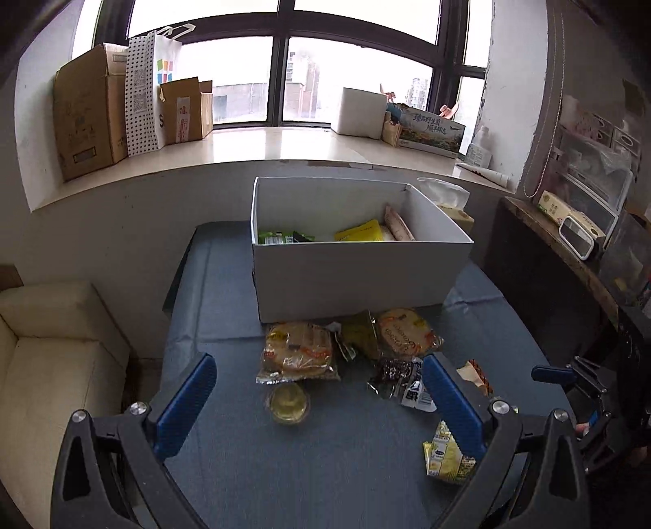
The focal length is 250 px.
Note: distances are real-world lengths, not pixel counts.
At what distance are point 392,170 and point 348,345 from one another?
416mm

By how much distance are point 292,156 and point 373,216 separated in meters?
0.207

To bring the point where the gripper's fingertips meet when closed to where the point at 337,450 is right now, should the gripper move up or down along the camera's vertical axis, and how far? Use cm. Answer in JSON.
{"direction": "down", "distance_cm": 13.1}

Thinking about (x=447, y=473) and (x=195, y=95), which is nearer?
(x=447, y=473)

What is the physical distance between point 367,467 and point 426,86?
134.1 centimetres

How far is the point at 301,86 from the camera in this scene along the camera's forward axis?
0.769m

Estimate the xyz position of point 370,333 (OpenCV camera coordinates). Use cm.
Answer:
(6.0, 6.1, 29.3)

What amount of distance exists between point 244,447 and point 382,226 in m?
0.434

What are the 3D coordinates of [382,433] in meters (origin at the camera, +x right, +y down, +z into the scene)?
(0.064, 0.158, 0.221)

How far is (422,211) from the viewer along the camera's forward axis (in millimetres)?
411

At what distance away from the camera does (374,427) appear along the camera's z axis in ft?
0.742

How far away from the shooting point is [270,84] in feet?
2.362

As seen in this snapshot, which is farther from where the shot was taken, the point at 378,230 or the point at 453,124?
the point at 453,124

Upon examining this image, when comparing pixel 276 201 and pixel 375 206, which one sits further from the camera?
pixel 375 206

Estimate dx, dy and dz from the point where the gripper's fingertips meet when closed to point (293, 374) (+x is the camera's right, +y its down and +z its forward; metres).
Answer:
(-0.028, 0.059, 0.111)

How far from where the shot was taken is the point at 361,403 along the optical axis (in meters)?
0.247

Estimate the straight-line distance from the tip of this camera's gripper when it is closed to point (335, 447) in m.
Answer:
0.150

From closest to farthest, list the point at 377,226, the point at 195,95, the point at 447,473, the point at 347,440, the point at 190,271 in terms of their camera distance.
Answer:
the point at 447,473 < the point at 347,440 < the point at 190,271 < the point at 377,226 < the point at 195,95

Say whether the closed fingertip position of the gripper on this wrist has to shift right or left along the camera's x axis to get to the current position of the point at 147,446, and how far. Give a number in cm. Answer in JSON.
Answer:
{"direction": "left", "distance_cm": 4.9}

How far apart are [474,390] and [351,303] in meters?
0.244

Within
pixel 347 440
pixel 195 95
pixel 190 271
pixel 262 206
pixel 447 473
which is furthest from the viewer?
pixel 195 95

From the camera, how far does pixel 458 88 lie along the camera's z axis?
745 millimetres

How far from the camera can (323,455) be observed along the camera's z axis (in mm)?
201

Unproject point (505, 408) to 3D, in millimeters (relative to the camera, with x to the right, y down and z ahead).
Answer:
(65, 44, 61)

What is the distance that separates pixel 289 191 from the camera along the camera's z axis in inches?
16.00

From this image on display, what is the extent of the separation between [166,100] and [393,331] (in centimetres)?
84.0

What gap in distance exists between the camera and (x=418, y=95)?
855 mm
